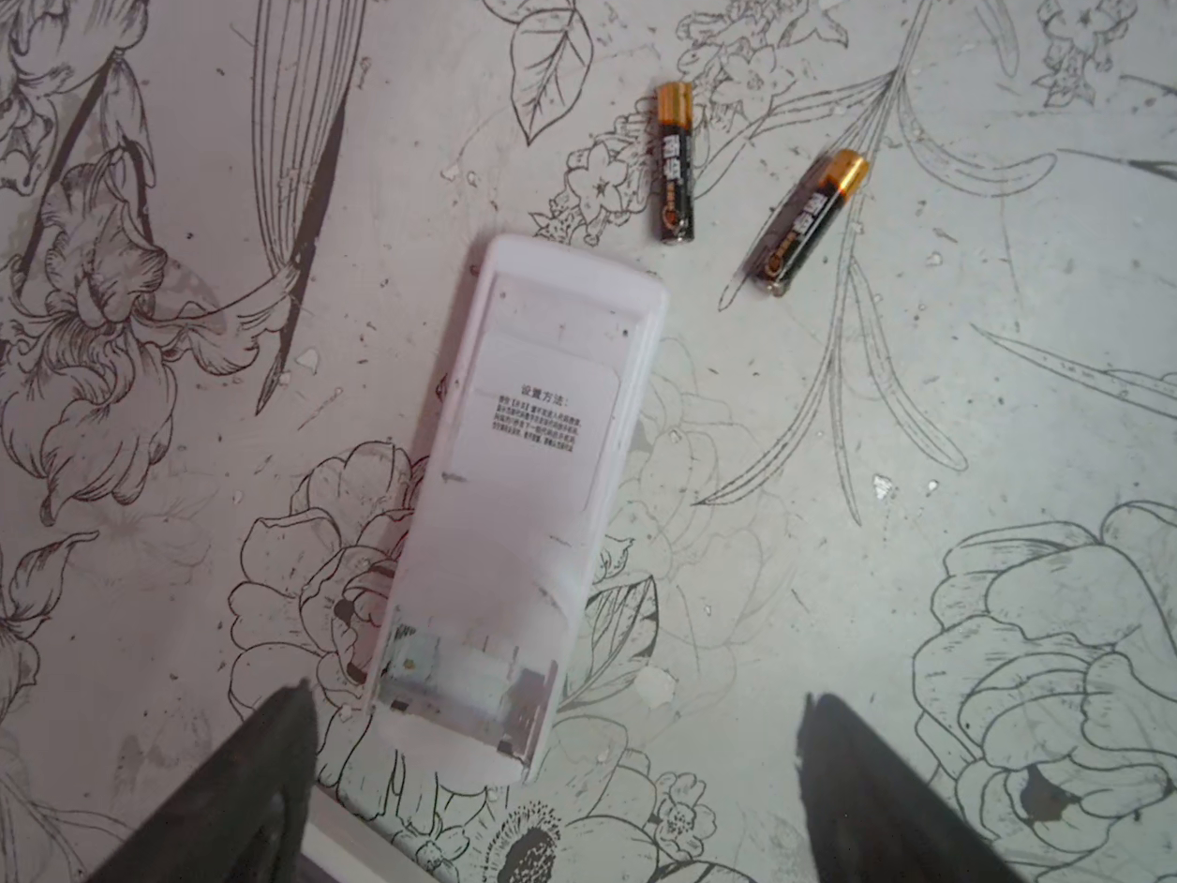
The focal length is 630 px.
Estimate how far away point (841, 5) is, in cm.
18.9
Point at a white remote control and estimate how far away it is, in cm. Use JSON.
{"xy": [527, 492], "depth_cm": 18.0}
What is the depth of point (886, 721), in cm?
18.7
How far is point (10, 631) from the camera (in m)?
0.212
